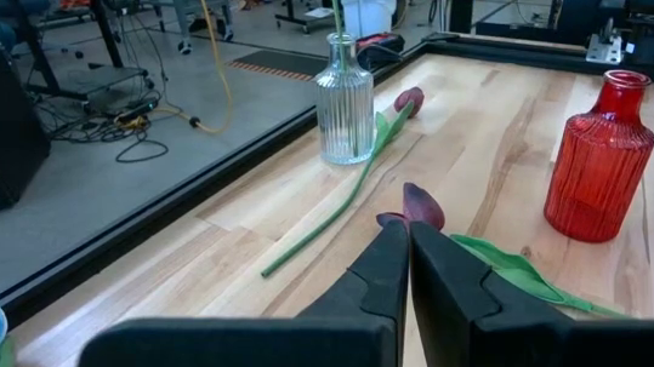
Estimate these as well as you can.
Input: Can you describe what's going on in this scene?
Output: A dark gripper reaches over a wooden tabletop where dark reddish-purple flowers with green stems are lying. A clear glass vase and a red vase stand on the table. Behind it is a workshop-like space with cables and equipment on a grey floor.
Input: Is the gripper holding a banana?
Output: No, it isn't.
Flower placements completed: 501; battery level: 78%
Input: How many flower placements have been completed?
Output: 501 placements
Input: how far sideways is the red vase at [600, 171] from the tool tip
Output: right: 15.5 cm
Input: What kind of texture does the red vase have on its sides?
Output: It has vertical ribs running along its sides.
